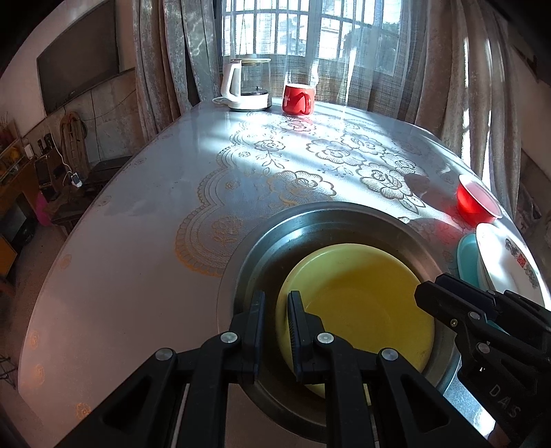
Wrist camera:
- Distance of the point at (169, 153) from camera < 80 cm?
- Yes.
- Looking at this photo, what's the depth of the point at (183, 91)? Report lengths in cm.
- Approximately 73.0 cm.
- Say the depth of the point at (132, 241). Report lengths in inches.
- Approximately 8.2 in.
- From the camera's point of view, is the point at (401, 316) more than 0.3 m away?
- No.
